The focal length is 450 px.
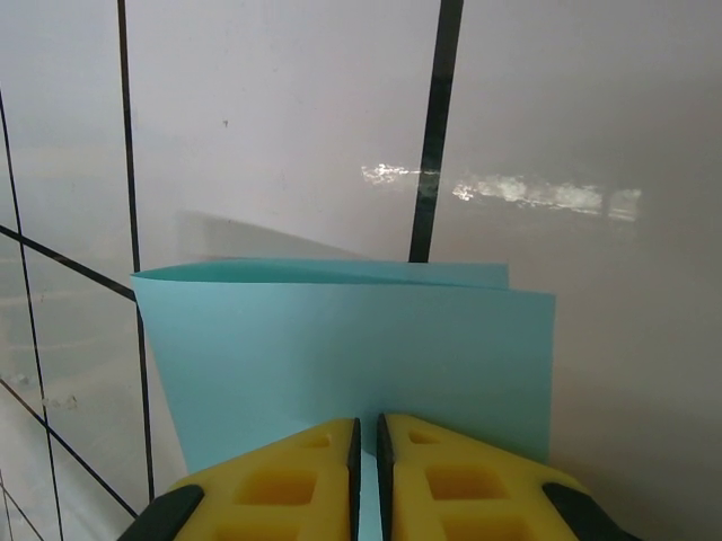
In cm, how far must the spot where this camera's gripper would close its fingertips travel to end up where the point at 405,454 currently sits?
2.2

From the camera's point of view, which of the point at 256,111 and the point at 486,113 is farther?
the point at 256,111

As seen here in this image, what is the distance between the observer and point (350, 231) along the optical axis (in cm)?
8.9

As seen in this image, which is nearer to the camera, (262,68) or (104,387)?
(262,68)

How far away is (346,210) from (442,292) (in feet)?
0.084

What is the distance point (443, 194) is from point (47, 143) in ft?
0.527

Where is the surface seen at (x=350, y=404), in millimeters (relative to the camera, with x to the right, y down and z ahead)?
(-2, 27, 95)

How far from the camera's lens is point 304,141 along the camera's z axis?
0.092 metres

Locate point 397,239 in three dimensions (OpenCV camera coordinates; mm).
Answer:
(7, -7, 83)

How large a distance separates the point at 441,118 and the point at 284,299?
49 millimetres

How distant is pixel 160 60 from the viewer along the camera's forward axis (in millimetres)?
115

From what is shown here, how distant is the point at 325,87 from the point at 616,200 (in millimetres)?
56

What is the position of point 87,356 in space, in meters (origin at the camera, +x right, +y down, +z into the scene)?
(-0.112, 0.033, 0.180)

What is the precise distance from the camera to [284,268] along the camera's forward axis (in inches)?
4.03

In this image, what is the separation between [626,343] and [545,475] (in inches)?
0.89

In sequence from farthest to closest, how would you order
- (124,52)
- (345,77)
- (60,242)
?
(60,242), (124,52), (345,77)

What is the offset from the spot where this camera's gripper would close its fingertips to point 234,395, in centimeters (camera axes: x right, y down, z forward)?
(-3.5, -0.3, 2.2)

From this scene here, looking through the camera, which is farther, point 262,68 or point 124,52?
point 124,52

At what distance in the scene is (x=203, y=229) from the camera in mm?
118

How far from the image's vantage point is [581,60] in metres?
0.061

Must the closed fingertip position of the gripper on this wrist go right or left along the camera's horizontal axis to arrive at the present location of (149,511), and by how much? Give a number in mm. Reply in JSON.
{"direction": "left", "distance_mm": 30}

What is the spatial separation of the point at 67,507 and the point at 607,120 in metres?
0.297

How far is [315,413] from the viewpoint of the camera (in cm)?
10.1

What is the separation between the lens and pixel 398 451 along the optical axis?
73 millimetres

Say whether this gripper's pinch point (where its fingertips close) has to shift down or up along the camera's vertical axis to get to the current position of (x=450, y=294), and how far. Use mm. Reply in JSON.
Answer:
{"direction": "up", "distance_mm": 31}

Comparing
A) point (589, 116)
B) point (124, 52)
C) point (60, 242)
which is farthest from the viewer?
point (60, 242)

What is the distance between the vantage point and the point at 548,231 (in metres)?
0.067
